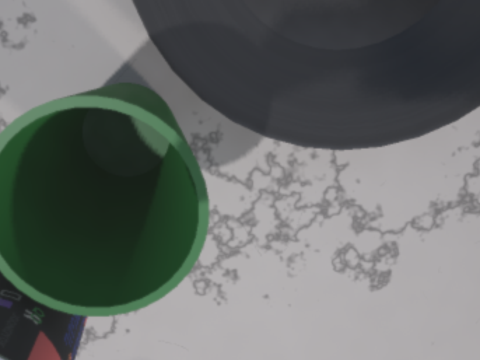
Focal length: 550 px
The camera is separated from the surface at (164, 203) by 0.21 m.
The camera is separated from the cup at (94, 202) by 0.22 m.
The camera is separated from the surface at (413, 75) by 0.25 m.
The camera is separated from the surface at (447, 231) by 0.29 m.
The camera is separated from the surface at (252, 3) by 0.24 m.
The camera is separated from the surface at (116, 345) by 0.29 m.
